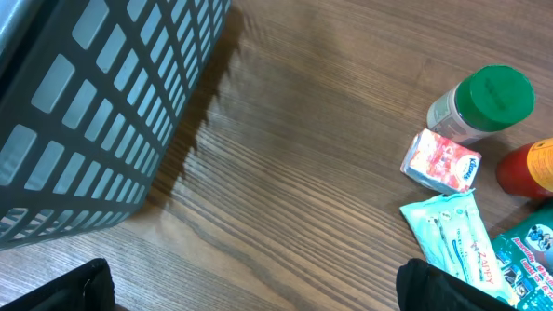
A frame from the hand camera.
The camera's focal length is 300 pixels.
Given the gripper's current pointing direction, how far ahead of the fingertips is the teal packet at (x=524, y=247) in cm? Just the number. 19.0
gripper has to go right for the teal packet at (x=524, y=247)? yep
